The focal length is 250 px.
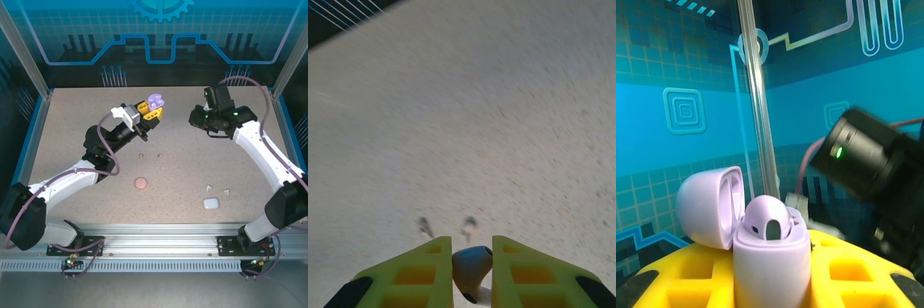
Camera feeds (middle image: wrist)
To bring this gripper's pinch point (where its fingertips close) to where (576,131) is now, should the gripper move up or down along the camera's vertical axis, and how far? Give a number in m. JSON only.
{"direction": "up", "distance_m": 0.063}

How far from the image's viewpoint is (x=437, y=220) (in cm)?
37.2

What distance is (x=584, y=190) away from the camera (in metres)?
0.283

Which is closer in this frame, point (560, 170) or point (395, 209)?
point (560, 170)

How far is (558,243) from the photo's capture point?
28.8 cm

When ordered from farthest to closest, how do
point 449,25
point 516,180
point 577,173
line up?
point 449,25, point 516,180, point 577,173

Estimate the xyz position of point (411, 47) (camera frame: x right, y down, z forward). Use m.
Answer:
(-0.090, -0.188, 0.448)

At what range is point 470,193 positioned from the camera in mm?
353

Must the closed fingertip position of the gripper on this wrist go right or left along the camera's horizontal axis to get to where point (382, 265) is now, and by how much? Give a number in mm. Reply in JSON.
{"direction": "left", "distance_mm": 26}

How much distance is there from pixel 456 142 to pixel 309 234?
38.3 centimetres

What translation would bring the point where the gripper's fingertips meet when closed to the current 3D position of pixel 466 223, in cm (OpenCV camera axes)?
(0.3, 6.1, 25.6)

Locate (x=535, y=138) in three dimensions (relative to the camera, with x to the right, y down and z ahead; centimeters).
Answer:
(9.4, -2.0, 31.9)

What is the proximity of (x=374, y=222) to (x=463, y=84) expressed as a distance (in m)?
0.274

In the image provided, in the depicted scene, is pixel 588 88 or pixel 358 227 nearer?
pixel 588 88

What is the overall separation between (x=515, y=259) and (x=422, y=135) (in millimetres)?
350

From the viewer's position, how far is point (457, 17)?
407 millimetres

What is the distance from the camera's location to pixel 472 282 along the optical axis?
8.7 cm

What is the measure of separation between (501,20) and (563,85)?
14.0 centimetres

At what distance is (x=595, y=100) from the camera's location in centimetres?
29.1

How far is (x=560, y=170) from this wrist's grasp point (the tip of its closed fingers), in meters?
0.236

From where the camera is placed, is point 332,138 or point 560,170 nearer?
point 560,170

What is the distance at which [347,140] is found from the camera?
49.7 centimetres

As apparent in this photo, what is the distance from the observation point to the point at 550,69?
322 millimetres

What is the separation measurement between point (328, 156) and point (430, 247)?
51.4 cm

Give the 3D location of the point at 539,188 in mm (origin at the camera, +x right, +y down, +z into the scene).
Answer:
(96, 43, 308)

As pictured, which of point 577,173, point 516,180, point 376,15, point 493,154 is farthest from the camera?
point 376,15

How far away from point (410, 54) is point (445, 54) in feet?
0.252
